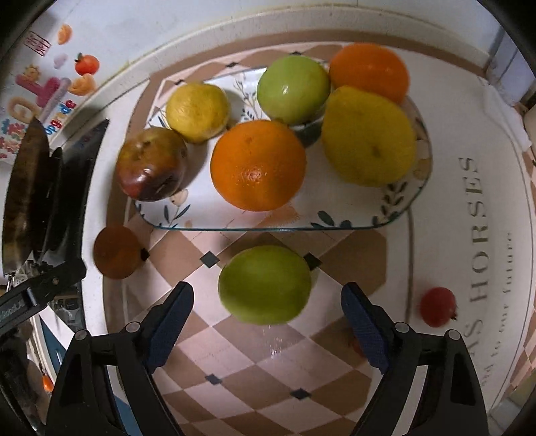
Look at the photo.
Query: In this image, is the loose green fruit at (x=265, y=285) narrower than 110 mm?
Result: yes
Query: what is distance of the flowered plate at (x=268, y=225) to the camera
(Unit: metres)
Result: Roughly 0.135 m from the viewpoint.
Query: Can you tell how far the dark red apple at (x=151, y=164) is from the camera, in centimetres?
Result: 12.9 cm or so.
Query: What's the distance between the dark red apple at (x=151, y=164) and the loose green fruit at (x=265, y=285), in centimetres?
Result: I'd say 11.5 cm.
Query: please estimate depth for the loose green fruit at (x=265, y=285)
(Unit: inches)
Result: Estimated at 4.3 in.
